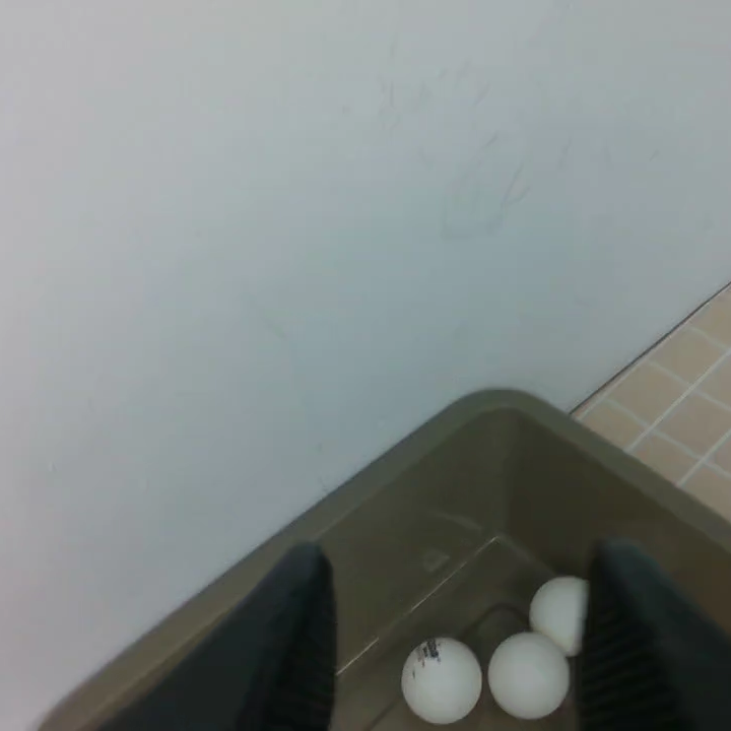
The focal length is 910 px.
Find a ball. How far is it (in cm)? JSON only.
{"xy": [528, 663], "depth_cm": 44.8}
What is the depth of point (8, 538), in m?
0.335
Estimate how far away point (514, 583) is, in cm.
52.4
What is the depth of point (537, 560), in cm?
53.3
